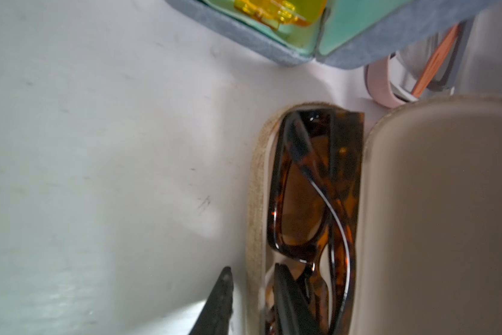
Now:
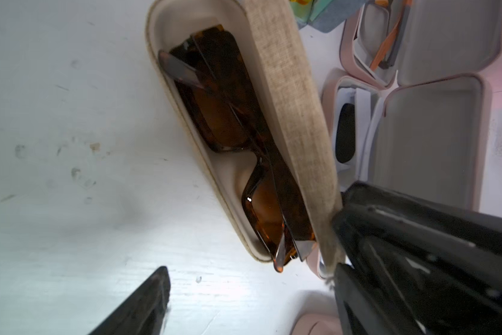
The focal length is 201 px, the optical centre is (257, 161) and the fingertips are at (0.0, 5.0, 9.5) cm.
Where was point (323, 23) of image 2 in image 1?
[343, 61]
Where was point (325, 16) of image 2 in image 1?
[347, 52]
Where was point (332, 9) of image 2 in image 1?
[362, 44]
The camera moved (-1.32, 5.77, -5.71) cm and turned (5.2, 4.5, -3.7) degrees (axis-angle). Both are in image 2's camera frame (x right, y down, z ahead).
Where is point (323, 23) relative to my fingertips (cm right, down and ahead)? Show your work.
Same point in image 1: (343, 61)
Lens distortion: small, but non-square pixels can throw off triangulation
Estimated depth: about 13.4 cm
Right of the camera: about 4.4 cm
Down from the camera: about -8.6 cm
From the fingertips = (right, down, depth) - fingertips = (4.4, -8.6, 13.4) - (0.0, 5.0, 9.5) = (4.4, -13.6, 3.9) cm
Between the fingers? no
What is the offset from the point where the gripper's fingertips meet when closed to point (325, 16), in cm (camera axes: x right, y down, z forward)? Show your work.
Same point in image 1: (347, 52)
Lens distortion: small, but non-square pixels can throw off triangulation
Estimated depth: about 12.7 cm
Right of the camera: about 4.3 cm
Down from the camera: about -8.6 cm
From the fingertips = (right, down, depth) - fingertips = (4.3, -8.6, 12.7) - (0.0, 5.0, 9.5) = (4.3, -13.6, 3.2) cm
Between the fingers? no
